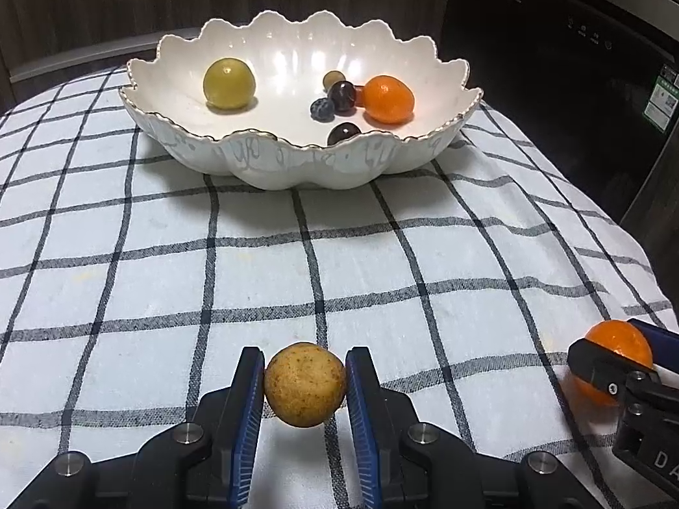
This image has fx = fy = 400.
(1) A tally swapped the sizes of the two items. Which item, the small brown speckled fruit seen at <303, 373> or the yellow-green fruit seen at <228, 80>, did it record as the large one?
Solution: The small brown speckled fruit.
(2) Which half of the frame is the better place to drop a tool that must not touch the part of the checked cloth seen at <80, 282>, right or left?
Solution: Right.
(3) If the checked cloth seen at <80, 282> were pushed to the left in the image, would it end up nearer the photo's centre?
Solution: No.
